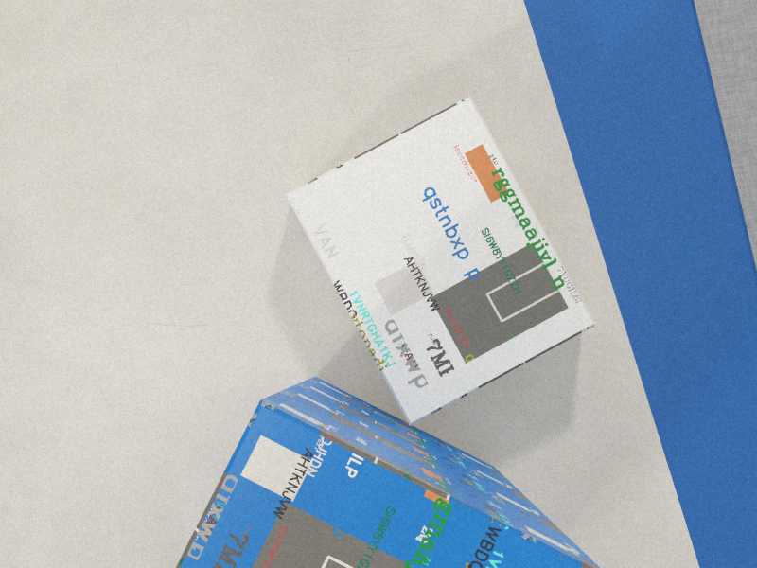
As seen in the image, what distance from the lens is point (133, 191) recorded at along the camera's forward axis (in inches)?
15.99

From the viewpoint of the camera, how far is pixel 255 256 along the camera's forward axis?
1.328 feet

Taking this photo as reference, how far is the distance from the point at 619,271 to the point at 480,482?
0.484 ft

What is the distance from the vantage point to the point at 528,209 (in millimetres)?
380

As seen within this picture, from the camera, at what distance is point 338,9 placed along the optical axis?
410 mm

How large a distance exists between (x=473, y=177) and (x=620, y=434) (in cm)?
10.6

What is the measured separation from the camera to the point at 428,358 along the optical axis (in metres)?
0.377

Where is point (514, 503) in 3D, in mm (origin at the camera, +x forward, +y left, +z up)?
(269, -32, -52)

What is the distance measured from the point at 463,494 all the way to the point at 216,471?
0.194 meters

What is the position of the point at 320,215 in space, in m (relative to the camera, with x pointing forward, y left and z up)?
(0.380, 0.019, 0.023)

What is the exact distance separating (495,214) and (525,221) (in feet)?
0.034

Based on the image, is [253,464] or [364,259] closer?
[253,464]

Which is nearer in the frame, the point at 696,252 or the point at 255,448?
the point at 255,448

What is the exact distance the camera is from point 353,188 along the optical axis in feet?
1.248

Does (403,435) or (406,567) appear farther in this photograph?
(403,435)

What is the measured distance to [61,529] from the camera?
0.399m

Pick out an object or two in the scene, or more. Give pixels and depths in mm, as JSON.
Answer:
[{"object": "box", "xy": [440, 260], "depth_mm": 379}]

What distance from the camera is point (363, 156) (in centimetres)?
38.1
